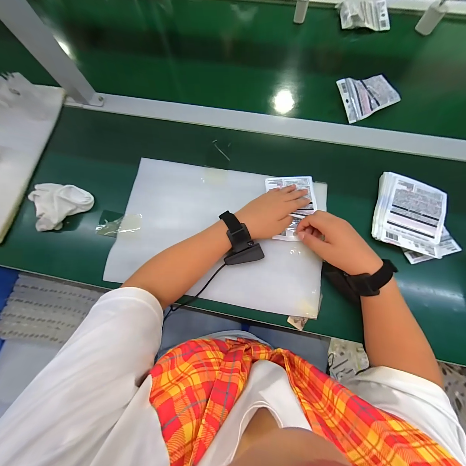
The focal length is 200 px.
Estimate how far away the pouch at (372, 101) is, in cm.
45.9
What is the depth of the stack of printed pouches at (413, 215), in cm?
38.1
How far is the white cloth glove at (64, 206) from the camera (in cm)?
41.8
